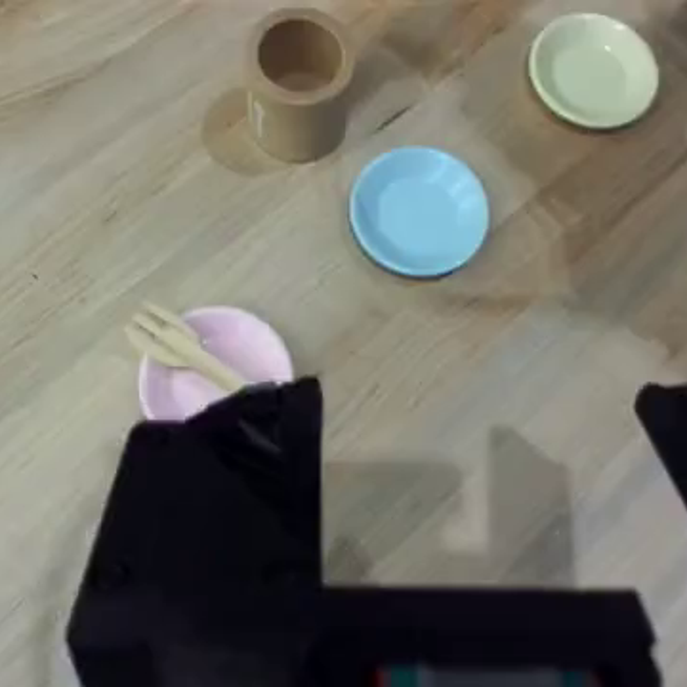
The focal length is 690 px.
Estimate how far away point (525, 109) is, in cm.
42.5
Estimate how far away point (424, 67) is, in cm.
42.8
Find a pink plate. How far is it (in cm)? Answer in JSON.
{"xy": [243, 342], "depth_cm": 36.9}
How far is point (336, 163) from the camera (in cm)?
40.8
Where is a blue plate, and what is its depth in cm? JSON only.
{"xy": [420, 218], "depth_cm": 39.8}
